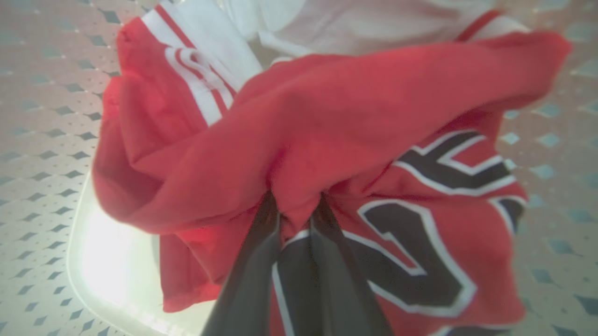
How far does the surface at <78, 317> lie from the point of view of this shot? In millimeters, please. I'd estimate 144 millimeters.
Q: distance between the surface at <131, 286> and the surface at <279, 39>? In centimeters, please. Close to 19.8 centimeters.
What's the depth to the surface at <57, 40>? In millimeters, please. It's 67 millimeters away.
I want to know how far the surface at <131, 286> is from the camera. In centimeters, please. That's 16.5 centimeters.
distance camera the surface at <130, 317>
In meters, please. Somewhere near 0.165 meters.
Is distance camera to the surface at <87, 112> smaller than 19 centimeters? yes
